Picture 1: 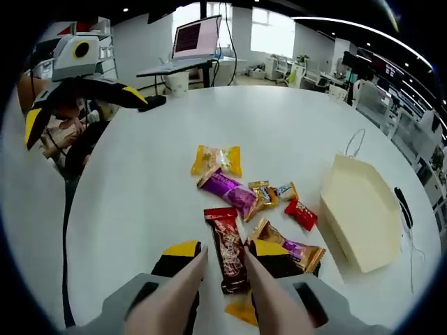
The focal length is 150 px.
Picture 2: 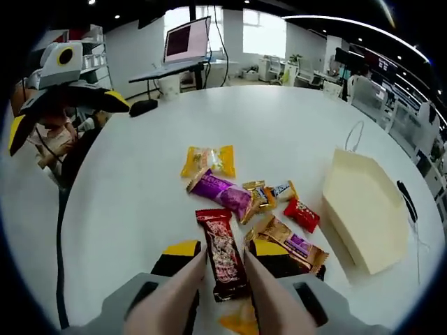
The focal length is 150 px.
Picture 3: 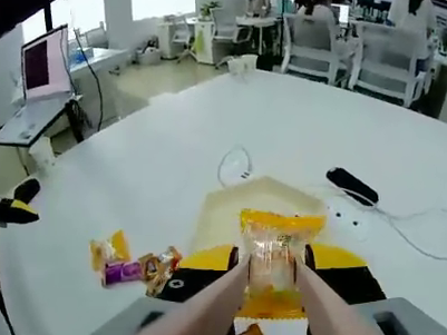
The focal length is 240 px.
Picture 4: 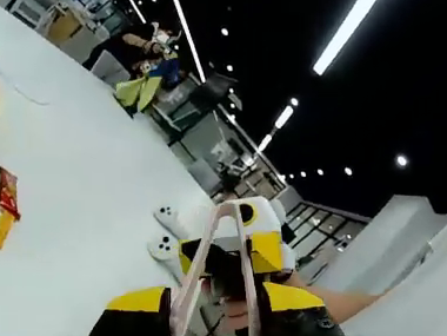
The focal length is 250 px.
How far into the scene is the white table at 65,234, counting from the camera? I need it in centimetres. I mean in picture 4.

I'd estimate 30.3 cm.

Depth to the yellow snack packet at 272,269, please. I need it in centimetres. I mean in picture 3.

Approximately 11.0 cm.

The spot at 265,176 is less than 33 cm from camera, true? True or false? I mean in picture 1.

True

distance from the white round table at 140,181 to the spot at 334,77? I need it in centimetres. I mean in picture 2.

About 428.9 cm, straight-line.

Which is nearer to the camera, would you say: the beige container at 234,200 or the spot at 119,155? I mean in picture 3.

I'd say the beige container at 234,200.

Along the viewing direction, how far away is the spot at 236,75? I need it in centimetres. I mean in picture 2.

402.0 cm or so.

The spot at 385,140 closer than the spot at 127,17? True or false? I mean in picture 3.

True

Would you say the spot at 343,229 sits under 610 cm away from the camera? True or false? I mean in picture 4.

True

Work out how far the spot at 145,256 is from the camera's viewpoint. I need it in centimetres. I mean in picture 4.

About 47.5 cm.

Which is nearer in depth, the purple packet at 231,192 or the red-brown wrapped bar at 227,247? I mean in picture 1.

Should be the red-brown wrapped bar.

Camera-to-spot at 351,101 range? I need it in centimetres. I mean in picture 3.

Maybe 69.2 cm.

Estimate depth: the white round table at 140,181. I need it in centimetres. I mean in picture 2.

Approximately 19.2 cm.

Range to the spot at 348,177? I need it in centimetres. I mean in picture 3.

Its depth is about 41.0 cm.

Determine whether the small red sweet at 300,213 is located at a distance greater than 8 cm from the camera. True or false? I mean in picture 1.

True

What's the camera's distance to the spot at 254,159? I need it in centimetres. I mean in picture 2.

Approximately 22.2 cm.

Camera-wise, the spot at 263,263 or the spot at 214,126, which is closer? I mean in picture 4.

The spot at 263,263 is in front.

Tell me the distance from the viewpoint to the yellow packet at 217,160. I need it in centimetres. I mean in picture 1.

Maybe 20.6 cm.

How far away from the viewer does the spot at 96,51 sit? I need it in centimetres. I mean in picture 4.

Roughly 133.5 cm from the viewpoint.

